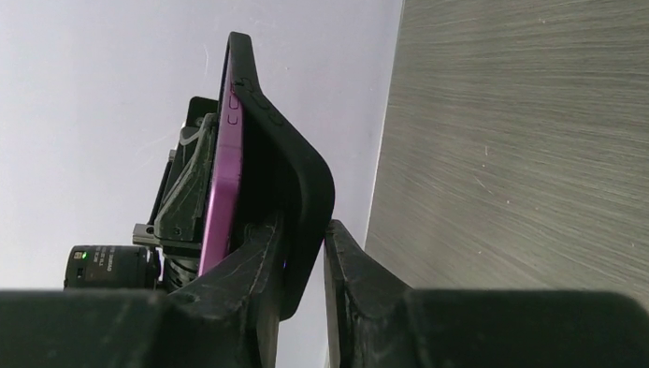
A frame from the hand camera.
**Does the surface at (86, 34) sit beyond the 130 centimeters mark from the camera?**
No

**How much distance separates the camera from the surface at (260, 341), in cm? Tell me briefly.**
From the viewpoint of this photo, the surface at (260, 341) is 8.4 centimeters away.

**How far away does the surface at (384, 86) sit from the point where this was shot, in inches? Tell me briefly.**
The depth of the surface at (384, 86) is 28.5 inches.

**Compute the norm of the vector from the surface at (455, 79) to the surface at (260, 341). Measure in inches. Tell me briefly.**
The Euclidean distance from the surface at (455, 79) to the surface at (260, 341) measures 20.0 inches.

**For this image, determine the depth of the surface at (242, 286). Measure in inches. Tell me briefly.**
Seen from the camera, the surface at (242, 286) lies at a depth of 3.3 inches.

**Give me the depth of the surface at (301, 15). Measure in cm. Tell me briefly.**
The surface at (301, 15) lies at roughly 68.0 centimeters from the camera.

